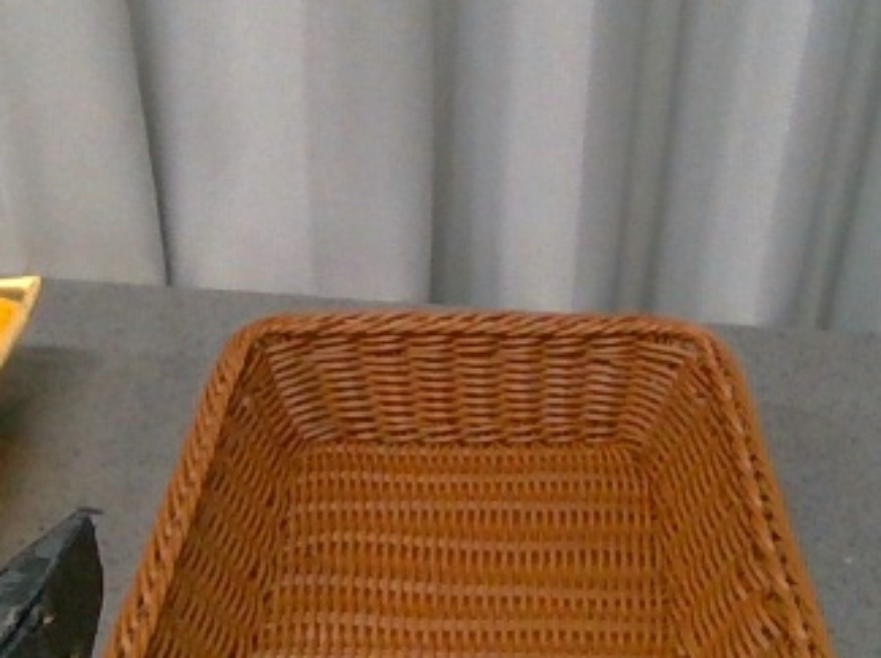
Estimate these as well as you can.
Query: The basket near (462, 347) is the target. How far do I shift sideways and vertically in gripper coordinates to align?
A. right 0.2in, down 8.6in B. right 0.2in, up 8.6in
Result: A.
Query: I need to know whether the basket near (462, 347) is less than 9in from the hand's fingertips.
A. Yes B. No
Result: B.
